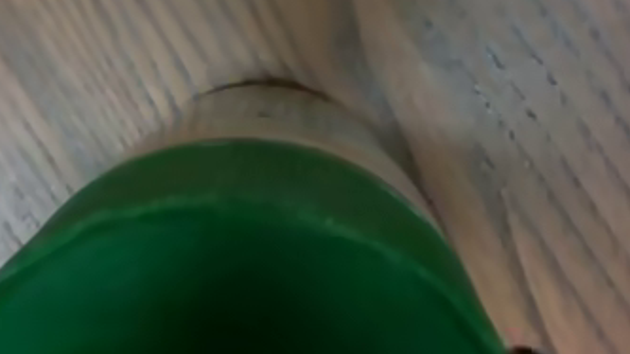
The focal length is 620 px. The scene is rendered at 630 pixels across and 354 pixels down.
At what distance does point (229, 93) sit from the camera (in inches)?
5.06

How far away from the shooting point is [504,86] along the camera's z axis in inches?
5.48

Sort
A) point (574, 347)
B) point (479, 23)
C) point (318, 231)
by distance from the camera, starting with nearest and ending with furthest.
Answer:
1. point (318, 231)
2. point (479, 23)
3. point (574, 347)

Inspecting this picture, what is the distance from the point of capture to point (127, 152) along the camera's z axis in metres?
0.141

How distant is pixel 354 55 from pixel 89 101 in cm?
6.2

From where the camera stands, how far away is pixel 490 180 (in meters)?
0.145

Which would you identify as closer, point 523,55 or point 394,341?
point 394,341

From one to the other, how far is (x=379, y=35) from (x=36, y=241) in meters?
0.094

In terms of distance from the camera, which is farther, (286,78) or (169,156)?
(286,78)

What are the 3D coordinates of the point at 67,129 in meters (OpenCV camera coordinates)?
(-0.059, -0.011, 0.140)

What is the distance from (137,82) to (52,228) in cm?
8.1

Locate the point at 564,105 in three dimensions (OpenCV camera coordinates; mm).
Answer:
(55, -16, 141)

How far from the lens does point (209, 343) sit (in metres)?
0.061

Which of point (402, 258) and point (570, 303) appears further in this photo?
point (570, 303)

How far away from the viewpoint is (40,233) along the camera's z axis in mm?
64

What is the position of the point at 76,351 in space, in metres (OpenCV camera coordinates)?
(-0.024, 0.017, 0.060)

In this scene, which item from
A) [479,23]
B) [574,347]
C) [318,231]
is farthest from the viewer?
[574,347]

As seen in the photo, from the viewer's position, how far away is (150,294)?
5.9 cm

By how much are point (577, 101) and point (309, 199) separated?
100 mm

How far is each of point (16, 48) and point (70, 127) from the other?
0.87 inches

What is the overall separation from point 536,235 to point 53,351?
11.7 centimetres

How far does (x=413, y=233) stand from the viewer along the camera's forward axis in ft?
0.224

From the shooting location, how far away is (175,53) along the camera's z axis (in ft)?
0.445
